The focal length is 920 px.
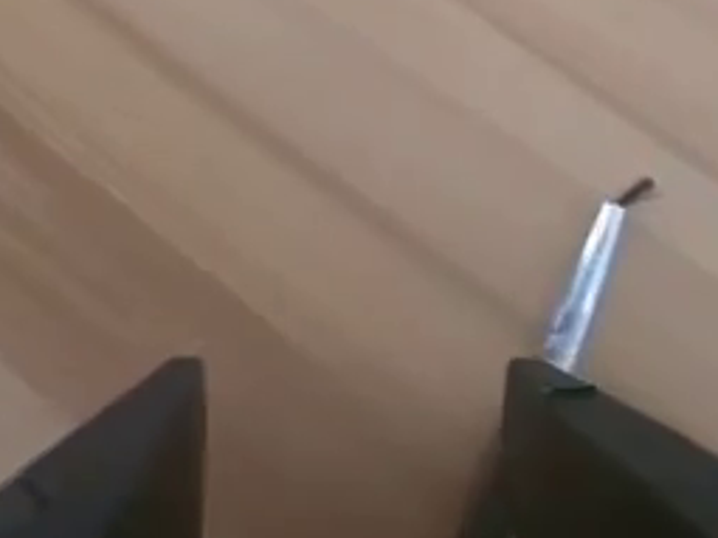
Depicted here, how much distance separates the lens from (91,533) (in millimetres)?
62

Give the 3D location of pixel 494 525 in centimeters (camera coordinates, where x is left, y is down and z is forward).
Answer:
(-1.7, 3.3, 12.1)

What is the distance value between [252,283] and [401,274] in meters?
0.02

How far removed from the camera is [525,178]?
139mm

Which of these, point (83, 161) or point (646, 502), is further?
point (83, 161)

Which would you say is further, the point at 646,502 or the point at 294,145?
the point at 294,145

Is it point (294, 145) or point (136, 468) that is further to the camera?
point (294, 145)

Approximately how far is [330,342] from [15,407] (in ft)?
0.14

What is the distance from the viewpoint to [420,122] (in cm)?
14.1

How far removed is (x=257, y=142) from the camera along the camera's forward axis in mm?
138

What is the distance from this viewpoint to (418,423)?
0.410ft

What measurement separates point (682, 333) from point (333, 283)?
0.161ft

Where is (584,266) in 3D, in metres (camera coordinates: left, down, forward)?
(-0.032, -0.001, 0.134)

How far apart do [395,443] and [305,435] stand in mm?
12

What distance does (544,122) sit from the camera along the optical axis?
14.2cm

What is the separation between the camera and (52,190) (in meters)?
0.13

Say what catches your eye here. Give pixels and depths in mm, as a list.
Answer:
- silver-collared brush [589, 280]: 134 mm

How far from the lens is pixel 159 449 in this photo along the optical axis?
77mm
